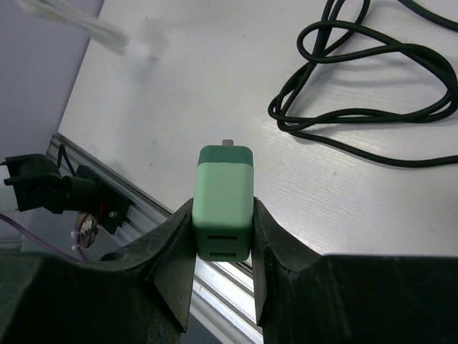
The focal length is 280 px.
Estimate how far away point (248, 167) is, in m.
0.129
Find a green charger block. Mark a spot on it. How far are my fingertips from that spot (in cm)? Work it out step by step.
Where the fingertips would meet: pixel (224, 205), depth: about 14.9 cm
Green charger block: pixel (225, 182), depth: about 12.4 cm
Ahead = object depth - fingertip depth = 12.4 - 14.9 = -2.5 cm
Right of the fingertips: about 0.1 cm
Down from the fingertips: about -1.3 cm
Distance = sqrt(ahead^2 + right^2 + down^2) = sqrt((-2.5)^2 + 0.1^2 + (-1.3)^2) = 2.8 cm
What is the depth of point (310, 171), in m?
0.316
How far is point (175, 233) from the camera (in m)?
0.096
